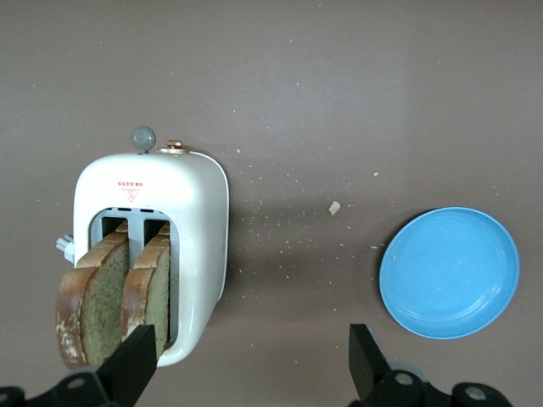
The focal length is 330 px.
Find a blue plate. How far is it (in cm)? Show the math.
Position in the image: (451, 264)
Endpoints: (399, 323), (499, 223)
Size in pixels = √((499 − 399)² + (323 − 223)²) = 141 px
True size ≈ 19.9 cm
Distance from the camera = focal length × true size / size in pixels = 330 × 19.9 / 141 = 46.6 cm
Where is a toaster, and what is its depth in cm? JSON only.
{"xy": [146, 188], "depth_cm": 30.9}
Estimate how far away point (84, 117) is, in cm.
45.7
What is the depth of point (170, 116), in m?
0.46
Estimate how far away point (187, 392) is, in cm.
52.6
